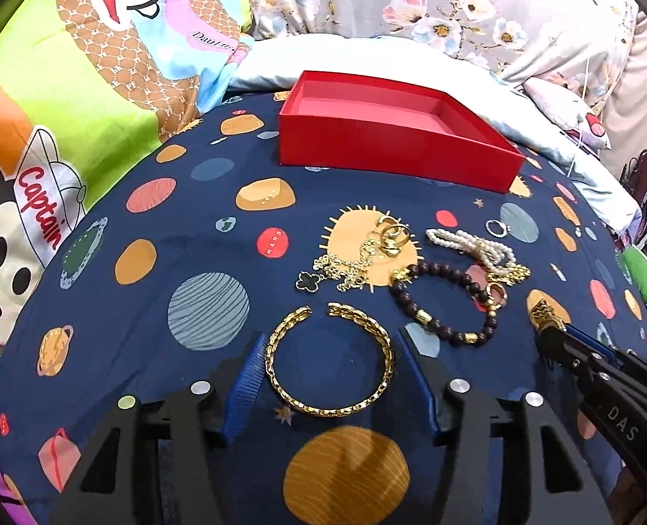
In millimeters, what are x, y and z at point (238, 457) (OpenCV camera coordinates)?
(-37, 84, 89)

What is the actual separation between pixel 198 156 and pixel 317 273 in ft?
0.618

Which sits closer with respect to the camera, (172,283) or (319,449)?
(319,449)

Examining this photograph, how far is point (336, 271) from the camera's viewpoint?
6.30 inches

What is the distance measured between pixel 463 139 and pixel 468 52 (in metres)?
1.143

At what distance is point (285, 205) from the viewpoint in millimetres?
194

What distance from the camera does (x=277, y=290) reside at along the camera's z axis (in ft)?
0.484

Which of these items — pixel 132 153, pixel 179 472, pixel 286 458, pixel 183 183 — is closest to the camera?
pixel 179 472

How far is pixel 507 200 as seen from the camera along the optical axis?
0.764ft

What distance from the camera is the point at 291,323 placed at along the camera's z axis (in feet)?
0.441

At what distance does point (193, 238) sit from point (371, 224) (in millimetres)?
124

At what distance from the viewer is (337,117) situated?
0.195m

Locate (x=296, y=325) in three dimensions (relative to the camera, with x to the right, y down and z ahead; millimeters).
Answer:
(-14, 32, 136)

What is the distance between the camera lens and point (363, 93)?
14.77 inches

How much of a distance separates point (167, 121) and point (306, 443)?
1.232ft

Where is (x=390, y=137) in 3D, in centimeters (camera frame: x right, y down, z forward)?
(5.8, -10.8, 21.0)

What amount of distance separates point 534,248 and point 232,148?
31.3cm

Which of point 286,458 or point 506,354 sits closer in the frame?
point 286,458

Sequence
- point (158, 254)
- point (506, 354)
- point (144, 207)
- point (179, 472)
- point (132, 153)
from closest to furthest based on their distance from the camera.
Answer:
point (179, 472) < point (506, 354) < point (158, 254) < point (144, 207) < point (132, 153)

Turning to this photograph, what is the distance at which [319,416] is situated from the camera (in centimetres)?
10.5

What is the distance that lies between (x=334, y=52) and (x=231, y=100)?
44.8 cm

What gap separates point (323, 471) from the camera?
8.9 centimetres
